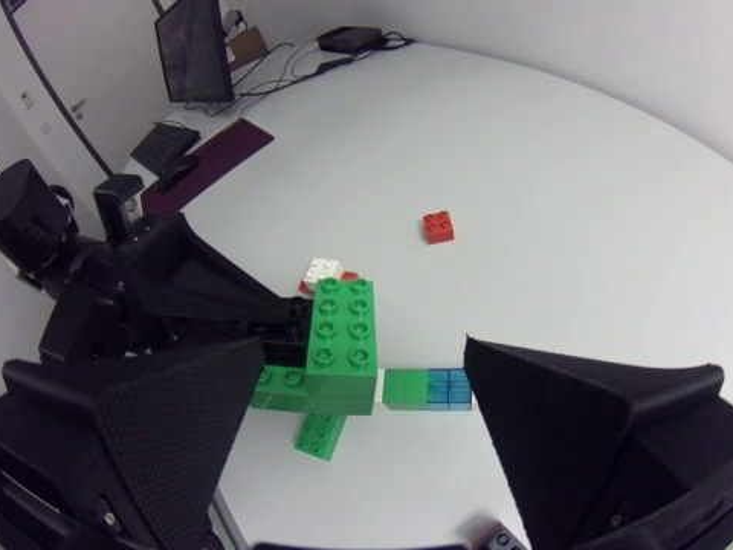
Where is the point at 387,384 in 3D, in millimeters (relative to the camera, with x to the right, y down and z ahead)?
(18, 95, 293)

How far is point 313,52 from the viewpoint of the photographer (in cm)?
105.7

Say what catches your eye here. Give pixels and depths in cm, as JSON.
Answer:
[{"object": "small red brick", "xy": [442, 228], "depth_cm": 39.3}]

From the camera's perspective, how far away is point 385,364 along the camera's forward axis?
1.109ft

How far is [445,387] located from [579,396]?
0.775 ft

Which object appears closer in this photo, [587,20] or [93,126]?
[587,20]

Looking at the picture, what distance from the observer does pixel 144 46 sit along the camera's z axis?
1.752 metres

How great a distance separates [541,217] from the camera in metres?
0.383

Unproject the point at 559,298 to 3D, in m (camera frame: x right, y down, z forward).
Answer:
(0.199, 0.026, 0.319)

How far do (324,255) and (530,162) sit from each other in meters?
0.320

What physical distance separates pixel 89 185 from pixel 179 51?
6.399 feet

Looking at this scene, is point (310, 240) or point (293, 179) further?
point (293, 179)

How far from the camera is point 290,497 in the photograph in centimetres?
27.9

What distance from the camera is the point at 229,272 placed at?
16.7 centimetres

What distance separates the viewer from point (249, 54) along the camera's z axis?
1.828m

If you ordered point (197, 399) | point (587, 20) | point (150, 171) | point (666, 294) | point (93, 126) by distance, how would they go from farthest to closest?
point (93, 126), point (150, 171), point (587, 20), point (666, 294), point (197, 399)

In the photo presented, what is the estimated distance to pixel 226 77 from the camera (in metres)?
0.755

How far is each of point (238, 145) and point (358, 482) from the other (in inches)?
28.48
